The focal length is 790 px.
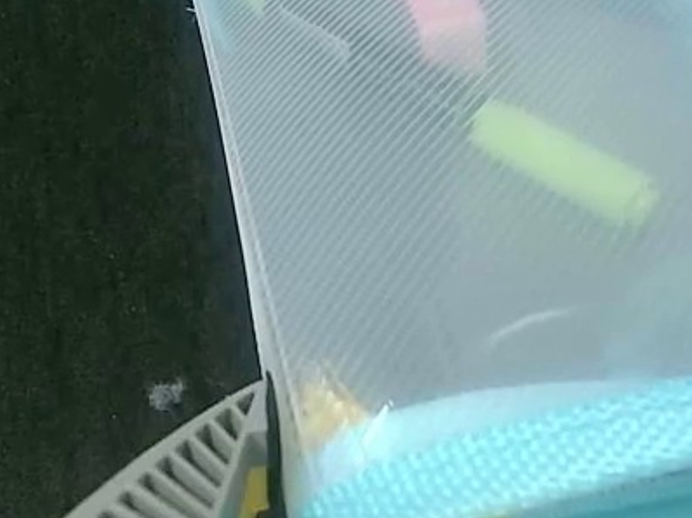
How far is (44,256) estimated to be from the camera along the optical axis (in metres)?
0.234

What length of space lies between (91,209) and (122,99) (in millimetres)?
34

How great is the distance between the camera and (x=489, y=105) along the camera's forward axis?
7.77 inches

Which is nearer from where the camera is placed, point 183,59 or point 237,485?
point 237,485

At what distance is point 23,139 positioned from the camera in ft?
0.778

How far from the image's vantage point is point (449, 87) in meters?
0.202

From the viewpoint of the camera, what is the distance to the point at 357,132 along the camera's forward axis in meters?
0.199

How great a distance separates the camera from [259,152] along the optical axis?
202 mm

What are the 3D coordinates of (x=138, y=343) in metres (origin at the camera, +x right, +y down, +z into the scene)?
(-0.061, 0.025, 0.232)

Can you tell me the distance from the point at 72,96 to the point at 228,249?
0.065 m

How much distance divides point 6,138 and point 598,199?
169 millimetres

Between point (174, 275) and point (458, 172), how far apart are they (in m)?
0.093

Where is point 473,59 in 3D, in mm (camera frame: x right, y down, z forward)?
(33, -51, 206)

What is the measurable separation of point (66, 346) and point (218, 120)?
0.080m

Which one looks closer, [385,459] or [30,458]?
[385,459]

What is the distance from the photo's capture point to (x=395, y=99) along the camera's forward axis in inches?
7.97

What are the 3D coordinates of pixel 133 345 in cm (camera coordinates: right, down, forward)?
(-6.2, 2.5, 23.2)

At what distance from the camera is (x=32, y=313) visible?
23.3 centimetres

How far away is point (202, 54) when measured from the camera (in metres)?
0.238
